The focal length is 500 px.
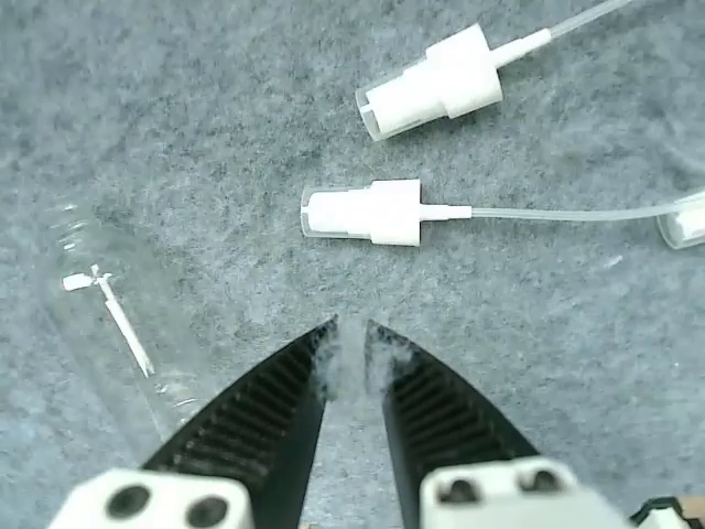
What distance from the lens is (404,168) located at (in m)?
0.176

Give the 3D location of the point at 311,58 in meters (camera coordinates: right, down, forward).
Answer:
(-0.014, -0.067, 0.162)

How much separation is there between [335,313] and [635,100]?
13.1 cm

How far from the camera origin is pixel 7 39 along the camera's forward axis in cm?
16.4

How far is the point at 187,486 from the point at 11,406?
218mm

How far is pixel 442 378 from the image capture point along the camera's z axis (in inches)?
4.23

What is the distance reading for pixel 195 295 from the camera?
0.205 m

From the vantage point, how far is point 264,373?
111mm

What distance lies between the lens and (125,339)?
0.715 ft

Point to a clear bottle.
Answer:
[116, 331]

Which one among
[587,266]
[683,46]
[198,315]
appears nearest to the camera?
[683,46]

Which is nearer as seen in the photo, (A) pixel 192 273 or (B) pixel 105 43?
(B) pixel 105 43

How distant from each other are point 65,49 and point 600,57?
0.568 ft

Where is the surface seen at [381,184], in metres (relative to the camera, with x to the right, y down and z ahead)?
(0.010, -0.028, 0.170)

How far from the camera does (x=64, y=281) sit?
20.5cm

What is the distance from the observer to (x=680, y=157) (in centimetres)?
16.9

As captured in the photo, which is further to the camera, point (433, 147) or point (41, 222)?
point (41, 222)

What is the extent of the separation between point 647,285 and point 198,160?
0.175m
